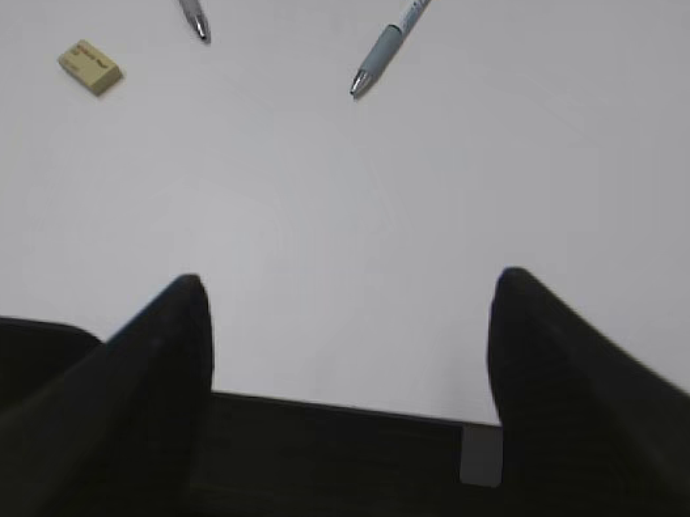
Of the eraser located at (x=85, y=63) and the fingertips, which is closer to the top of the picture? The eraser located at (x=85, y=63)
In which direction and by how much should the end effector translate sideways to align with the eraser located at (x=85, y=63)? Left 15.5 centimetres
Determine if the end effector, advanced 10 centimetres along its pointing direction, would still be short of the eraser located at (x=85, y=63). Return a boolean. True
